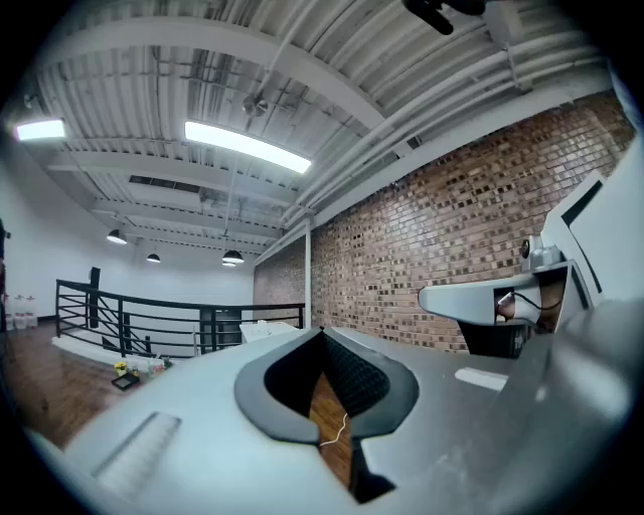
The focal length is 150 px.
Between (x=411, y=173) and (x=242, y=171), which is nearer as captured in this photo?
(x=411, y=173)

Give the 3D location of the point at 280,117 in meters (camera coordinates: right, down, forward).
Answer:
(-0.452, -1.544, 1.338)

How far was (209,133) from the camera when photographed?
88.5cm

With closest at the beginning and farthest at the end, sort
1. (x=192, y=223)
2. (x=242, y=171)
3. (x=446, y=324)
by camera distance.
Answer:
(x=446, y=324) < (x=242, y=171) < (x=192, y=223)

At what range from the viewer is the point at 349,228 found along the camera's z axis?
2.16 metres

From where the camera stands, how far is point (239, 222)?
3.86m

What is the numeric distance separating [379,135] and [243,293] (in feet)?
22.12

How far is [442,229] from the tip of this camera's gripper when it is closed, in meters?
1.51

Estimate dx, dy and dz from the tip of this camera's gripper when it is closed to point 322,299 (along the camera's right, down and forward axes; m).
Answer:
(0.026, 0.699, 2.353)

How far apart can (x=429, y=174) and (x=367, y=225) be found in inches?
36.22

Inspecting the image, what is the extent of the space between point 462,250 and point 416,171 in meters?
0.96

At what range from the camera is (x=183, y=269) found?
15.473 ft

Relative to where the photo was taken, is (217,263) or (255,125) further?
(217,263)

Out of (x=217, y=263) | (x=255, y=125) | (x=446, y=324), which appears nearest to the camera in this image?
(x=446, y=324)

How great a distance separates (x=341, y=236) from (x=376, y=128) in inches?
58.13

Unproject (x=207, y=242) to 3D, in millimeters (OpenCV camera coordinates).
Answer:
(-4089, -405, 4789)

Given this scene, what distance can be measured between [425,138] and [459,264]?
5.067 ft

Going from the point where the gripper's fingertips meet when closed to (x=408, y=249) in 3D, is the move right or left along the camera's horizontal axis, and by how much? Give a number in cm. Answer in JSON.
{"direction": "right", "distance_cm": 87.0}

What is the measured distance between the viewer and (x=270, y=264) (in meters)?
5.26

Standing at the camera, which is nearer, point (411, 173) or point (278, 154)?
point (278, 154)

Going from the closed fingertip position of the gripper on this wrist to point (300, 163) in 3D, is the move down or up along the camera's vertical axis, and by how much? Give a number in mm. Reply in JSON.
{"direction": "up", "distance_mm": 944}

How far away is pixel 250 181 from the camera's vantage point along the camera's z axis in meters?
2.23

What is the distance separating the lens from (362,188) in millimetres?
2001

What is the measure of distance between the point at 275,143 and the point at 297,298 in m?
2.84

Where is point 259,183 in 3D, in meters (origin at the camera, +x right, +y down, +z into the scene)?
(-1.029, -1.187, 2.322)

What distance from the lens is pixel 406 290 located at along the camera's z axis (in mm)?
1365

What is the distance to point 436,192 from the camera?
1188mm
